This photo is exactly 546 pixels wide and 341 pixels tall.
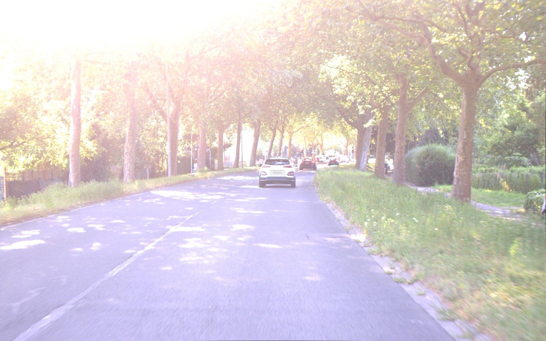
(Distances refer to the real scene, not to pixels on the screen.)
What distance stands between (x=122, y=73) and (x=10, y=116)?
9.78 metres

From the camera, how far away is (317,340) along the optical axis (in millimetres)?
8325

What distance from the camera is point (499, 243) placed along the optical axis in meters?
14.2

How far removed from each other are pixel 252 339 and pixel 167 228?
12847mm

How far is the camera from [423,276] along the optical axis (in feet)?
39.7

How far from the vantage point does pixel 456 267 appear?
11476 mm

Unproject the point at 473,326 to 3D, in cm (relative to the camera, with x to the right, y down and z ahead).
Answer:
(182, 143, 877)

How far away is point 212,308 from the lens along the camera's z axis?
9.97 metres

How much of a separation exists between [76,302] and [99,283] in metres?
1.55

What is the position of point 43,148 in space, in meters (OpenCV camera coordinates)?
(-12.29, -1.00, 52.72)

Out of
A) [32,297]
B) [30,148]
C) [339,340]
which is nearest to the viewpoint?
[339,340]

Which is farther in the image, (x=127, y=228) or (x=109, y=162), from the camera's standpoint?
(x=109, y=162)

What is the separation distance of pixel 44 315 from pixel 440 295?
426 cm

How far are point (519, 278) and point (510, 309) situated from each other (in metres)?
2.05

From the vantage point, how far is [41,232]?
19.8 metres

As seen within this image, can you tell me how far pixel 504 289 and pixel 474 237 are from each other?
6239mm

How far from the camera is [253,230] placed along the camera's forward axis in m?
20.8

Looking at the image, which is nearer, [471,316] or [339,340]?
[339,340]

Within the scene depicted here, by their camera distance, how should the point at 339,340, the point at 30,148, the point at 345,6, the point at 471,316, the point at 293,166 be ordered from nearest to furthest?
1. the point at 339,340
2. the point at 471,316
3. the point at 345,6
4. the point at 293,166
5. the point at 30,148

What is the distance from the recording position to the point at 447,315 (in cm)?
942

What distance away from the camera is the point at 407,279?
40.9ft

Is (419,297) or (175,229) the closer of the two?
(419,297)

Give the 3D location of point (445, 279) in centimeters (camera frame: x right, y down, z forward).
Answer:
(206, 133, 1152)
